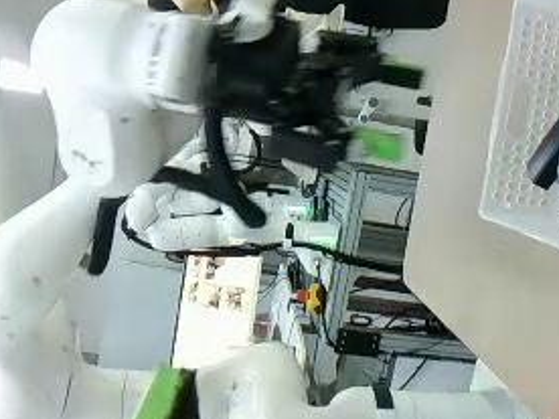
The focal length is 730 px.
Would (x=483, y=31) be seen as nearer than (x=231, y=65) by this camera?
No

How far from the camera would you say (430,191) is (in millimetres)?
1084

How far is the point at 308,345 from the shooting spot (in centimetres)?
261.8

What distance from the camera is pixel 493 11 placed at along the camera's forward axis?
2.956 feet

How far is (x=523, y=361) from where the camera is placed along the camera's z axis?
686 millimetres

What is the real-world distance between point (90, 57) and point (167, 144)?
0.365ft

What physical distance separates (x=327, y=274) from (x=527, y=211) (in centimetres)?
187.3

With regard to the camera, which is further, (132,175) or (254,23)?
(132,175)

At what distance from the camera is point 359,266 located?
250.1 centimetres

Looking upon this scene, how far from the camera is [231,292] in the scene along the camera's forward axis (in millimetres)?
3425

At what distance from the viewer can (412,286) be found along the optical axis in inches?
43.14

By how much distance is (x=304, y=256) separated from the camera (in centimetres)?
270.2

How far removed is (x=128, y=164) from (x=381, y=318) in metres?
2.121

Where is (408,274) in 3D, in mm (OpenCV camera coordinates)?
(201, 103, 1137)

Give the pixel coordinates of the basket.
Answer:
(539, 104)

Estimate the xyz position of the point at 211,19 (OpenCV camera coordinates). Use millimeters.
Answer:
(-55, -149, 562)

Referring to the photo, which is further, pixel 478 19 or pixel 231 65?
pixel 478 19

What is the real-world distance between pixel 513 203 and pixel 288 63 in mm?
256
